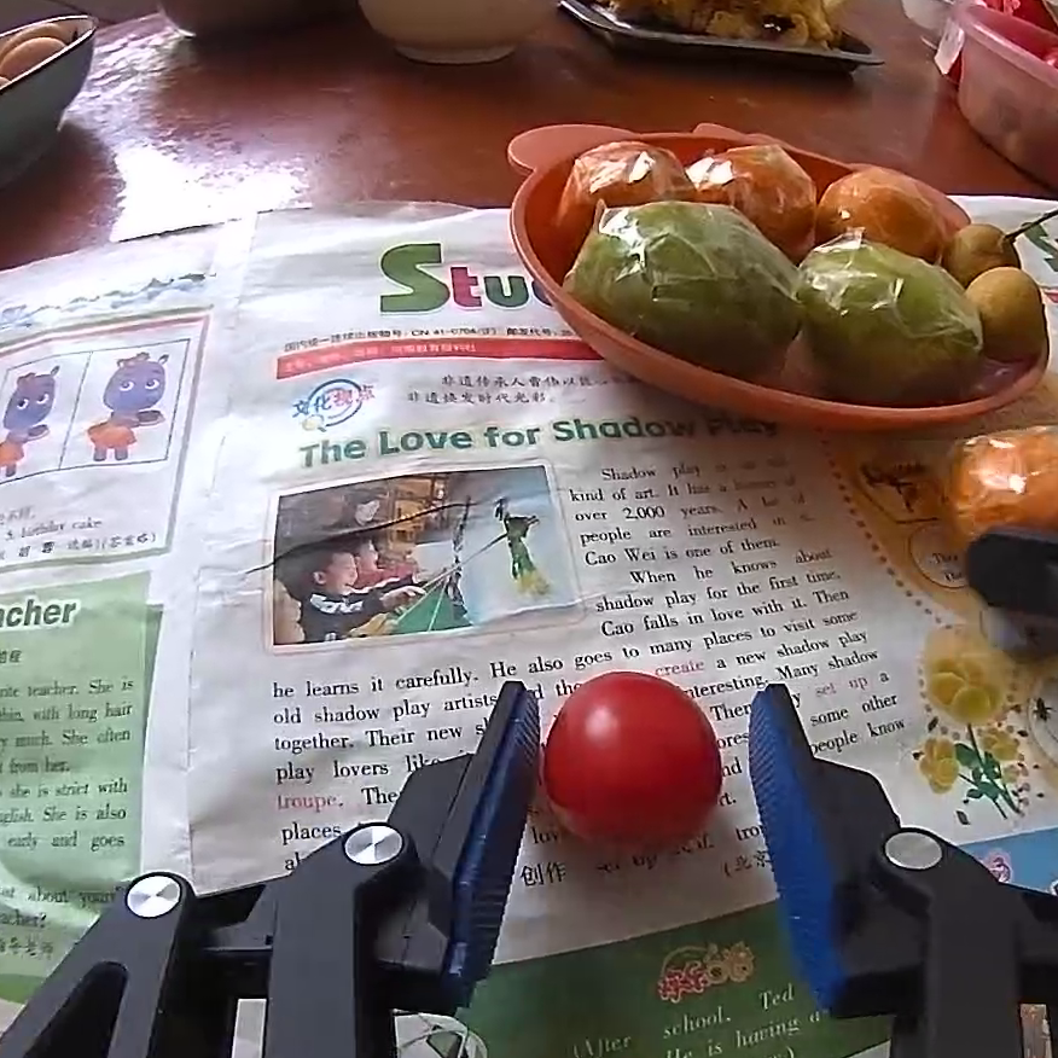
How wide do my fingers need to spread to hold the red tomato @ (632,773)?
Approximately 3 centimetres.
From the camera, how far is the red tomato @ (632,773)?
About 10 centimetres.
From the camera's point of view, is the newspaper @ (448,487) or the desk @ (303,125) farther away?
The desk, it's more distant.
